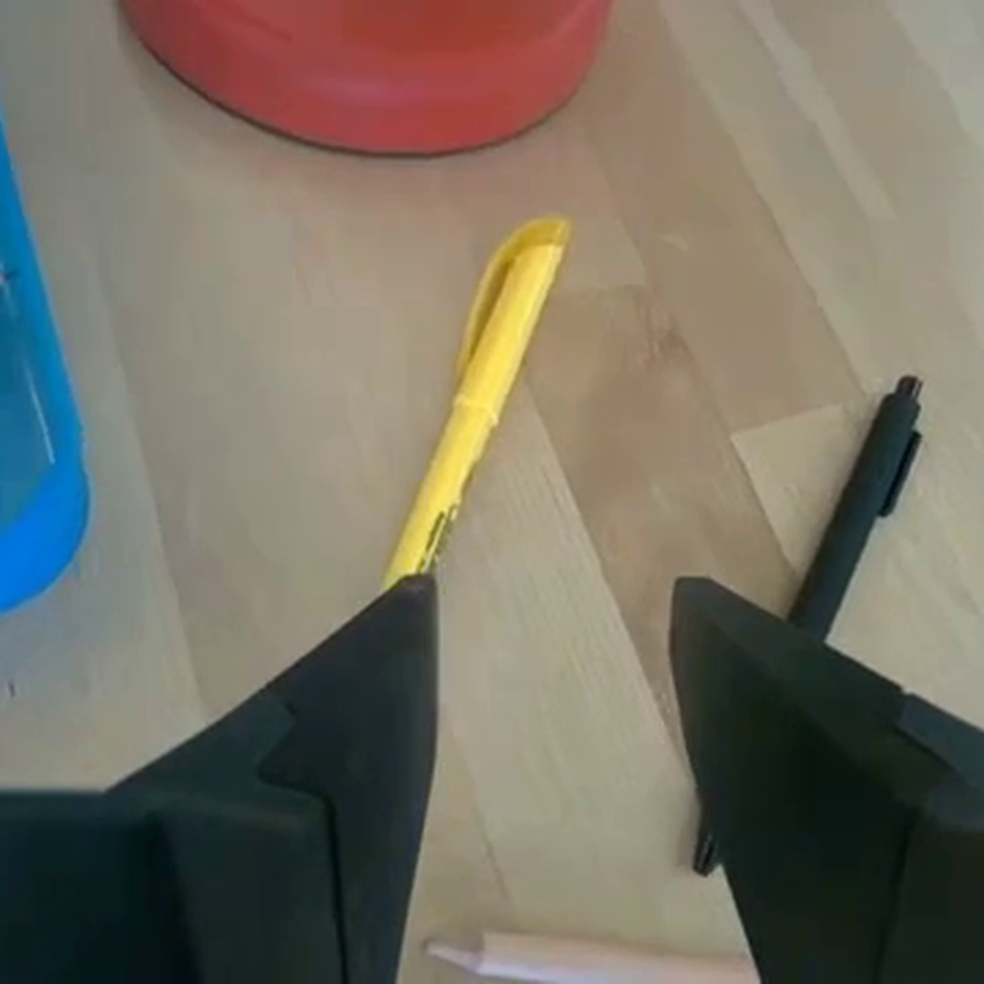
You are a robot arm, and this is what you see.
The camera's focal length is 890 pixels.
Input: Would the horizontal pixel coordinate of the centre be smaller than that of the black pen at pixel <889, 449>?
Output: Yes
Input: If the image were flipped vertically, which would be further left, the black pen at pixel <889, 449> or the yellow pen at pixel <517, 277>?
Output: The yellow pen
Input: Using the usual image convention with the origin at the top-left corner, which has a greater row index: the yellow pen at pixel <517, 277> or the black pen at pixel <889, 449>?
Output: The black pen
Input: If y counts upward from the bottom of the image, does min(y of the black pen at pixel <889, 449>, y of the yellow pen at pixel <517, 277>) equal the y of the black pen at pixel <889, 449>?
Output: Yes
